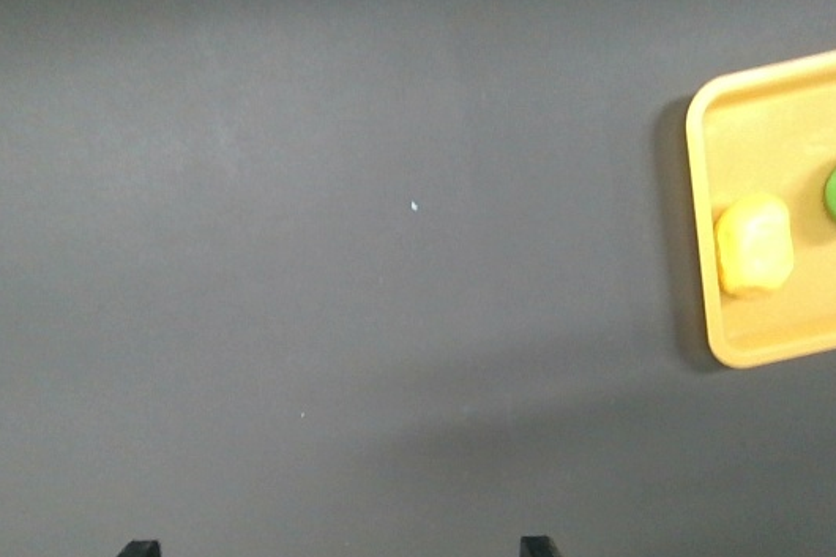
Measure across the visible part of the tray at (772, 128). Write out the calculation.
Actual size ≈ 26.7 cm
Opposite edges: (781, 64), (811, 353)
Size in the image = √((811 − 781)² + (353 − 64)²) = 291 px
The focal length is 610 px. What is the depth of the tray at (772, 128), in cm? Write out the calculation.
Distance from the camera = focal length × actual size ÷ size in the image = 610 × 26.7 ÷ 291 = 56.0 cm
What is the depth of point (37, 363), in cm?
57.3
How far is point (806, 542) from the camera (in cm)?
64.1
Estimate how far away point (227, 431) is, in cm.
59.3
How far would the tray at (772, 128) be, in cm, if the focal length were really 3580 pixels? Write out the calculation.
Distance from the camera = focal length × actual size ÷ size in the image = 3580 × 26.7 ÷ 291 = 328.5 cm
